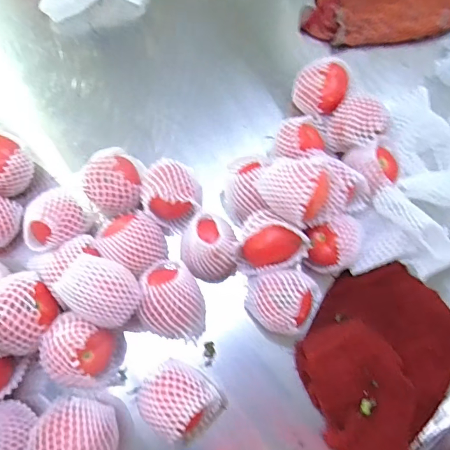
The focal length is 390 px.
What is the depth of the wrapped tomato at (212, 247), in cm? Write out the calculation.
Edge pixels: (208, 212), (208, 282)
Actual size ≈ 8.6 cm
Size in the image = 282 - 212 = 70 px
Distance from the camera = focal length · actual size / size in the image = 390 · 8.6 / 70 = 47.9 cm
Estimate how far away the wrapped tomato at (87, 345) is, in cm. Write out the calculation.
Edge pixels: (41, 338), (119, 367)
Actual size ≈ 9.7 cm
Size in the image = √((119 - 41)² + (367 - 338)²) = 83 px
Distance from the camera = focal length · actual size / size in the image = 390 · 9.7 / 83 = 45.6 cm
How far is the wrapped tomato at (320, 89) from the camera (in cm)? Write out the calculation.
Edge pixels: (293, 86), (349, 86)
Actual size ≈ 8.1 cm
Size in the image = 349 - 293 = 56 px
Distance from the camera = focal length · actual size / size in the image = 390 · 8.1 / 56 = 56.4 cm
